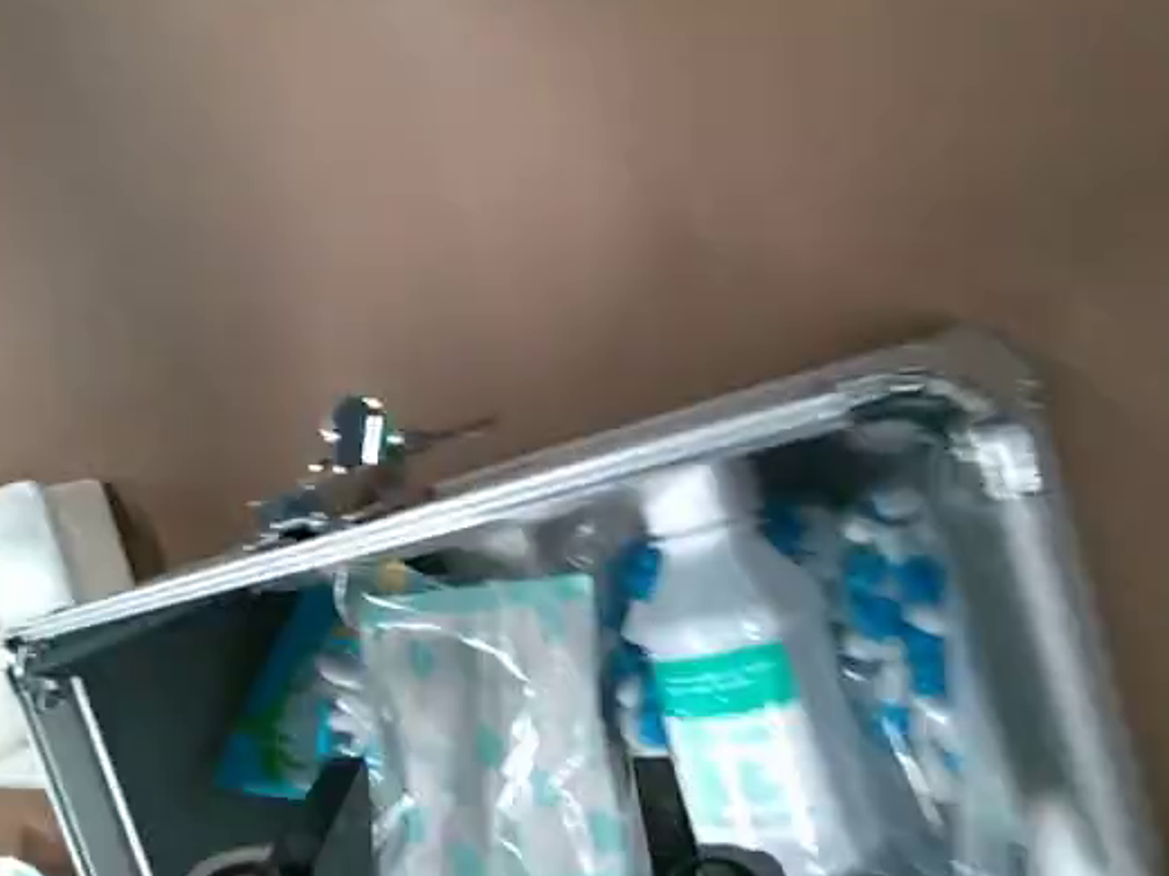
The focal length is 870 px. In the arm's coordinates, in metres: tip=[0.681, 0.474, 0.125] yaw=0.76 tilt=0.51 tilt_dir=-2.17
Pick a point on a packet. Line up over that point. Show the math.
Packet: at (482, 773)
Spot straight below the gripper: (643, 661)
Offset right in the picture ≈ -0.041 m
Offset up in the picture ≈ -0.036 m
Picture right, in the arm's axes = (cos(yaw), sin(yaw)) = (cos(0.76), sin(0.76)) = (0.725, 0.689)
Picture up, in the arm's axes = (-sin(yaw), cos(yaw)) = (-0.689, 0.725)
Move = offset right × picture right + offset up × picture up = -0.041 × (0.725, 0.689) + (-0.036) × (-0.689, 0.725) = (-0.005, -0.054) m
Goal = tip + move = (0.681, 0.474) + (-0.005, -0.054) = (0.676, 0.420) m
Length of the move = √((-0.005)² + (-0.054)²) = 0.054 m
Lined up already (within 0.02 m)? 0.054 ≥ 0.02, so no
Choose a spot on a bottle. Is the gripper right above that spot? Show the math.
Bottle: at (722, 697)
Spot straight below the gripper: (643, 661)
Offset right in the picture ≈ 0.021 m
Offset up in the picture ≈ -0.002 m
Picture right, in the arm's axes = (cos(yaw), sin(yaw)) = (cos(0.76), sin(0.76)) = (0.725, 0.689)
Picture up, in the arm's axes = (-sin(yaw), cos(yaw)) = (-0.689, 0.725)
Move = offset right × picture right + offset up × picture up = 0.021 × (0.725, 0.689) + (-0.002) × (-0.689, 0.725) = (0.017, 0.013) m
Goal = tip + move = (0.681, 0.474) + (0.017, 0.013) = (0.698, 0.487) m
Length of the move = √(0.017² + 0.013²) = 0.021 m
Lined up (within 0.02 m)? 0.021 ≥ 0.02, so no
